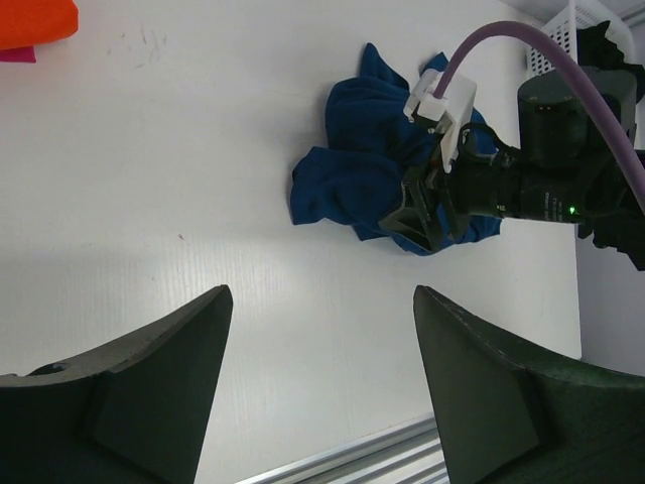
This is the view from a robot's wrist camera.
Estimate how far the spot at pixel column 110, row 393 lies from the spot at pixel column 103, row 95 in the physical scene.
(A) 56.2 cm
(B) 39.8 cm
B
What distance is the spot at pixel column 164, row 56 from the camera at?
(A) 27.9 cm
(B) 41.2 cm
B
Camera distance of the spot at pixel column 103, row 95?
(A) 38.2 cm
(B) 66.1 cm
A
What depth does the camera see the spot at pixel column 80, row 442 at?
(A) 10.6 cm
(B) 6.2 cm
B
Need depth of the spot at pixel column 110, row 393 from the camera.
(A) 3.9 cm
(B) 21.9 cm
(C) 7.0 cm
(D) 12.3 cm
C
